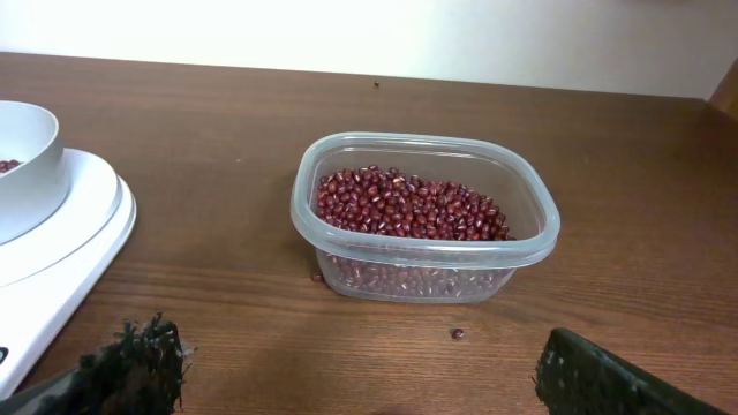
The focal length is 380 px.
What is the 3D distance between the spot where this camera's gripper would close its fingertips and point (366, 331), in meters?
0.15

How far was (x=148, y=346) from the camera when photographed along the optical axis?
81 millimetres

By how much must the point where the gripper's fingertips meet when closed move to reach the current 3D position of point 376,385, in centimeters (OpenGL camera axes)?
(0.6, -6.7, -11.8)

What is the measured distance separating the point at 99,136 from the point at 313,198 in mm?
296

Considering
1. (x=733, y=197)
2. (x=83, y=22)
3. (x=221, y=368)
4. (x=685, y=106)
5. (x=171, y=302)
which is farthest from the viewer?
(x=685, y=106)

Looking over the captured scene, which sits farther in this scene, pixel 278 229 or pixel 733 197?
pixel 733 197

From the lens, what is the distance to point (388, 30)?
0.53m

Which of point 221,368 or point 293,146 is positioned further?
point 293,146

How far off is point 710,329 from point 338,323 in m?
0.26

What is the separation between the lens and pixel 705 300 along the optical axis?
10.87 inches

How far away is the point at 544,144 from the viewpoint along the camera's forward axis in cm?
44.1

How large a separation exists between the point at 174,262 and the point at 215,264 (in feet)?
0.10

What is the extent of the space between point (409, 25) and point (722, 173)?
0.42 metres

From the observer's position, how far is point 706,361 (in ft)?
0.78

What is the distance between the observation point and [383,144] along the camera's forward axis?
10.96 inches

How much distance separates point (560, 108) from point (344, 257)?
0.46 m

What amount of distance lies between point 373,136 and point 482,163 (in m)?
0.08

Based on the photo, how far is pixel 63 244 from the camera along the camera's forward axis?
23.0cm

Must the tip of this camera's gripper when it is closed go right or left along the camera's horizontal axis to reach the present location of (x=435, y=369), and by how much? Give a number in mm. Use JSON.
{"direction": "right", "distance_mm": 42}

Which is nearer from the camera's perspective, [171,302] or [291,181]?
[171,302]

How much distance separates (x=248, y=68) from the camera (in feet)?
1.82

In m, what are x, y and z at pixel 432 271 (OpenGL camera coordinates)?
(0.040, -0.038, -0.221)

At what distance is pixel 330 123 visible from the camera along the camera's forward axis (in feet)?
1.45

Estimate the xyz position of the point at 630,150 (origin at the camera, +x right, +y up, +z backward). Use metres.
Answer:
(0.318, 0.068, -0.446)

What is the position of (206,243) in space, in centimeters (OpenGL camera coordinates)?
(-12.1, -2.8, -28.6)

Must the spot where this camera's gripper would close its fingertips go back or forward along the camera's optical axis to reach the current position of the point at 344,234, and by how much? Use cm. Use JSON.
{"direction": "forward", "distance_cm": 10.3}

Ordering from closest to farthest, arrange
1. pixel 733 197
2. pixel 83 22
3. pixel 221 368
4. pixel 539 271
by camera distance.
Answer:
pixel 221 368 → pixel 539 271 → pixel 733 197 → pixel 83 22
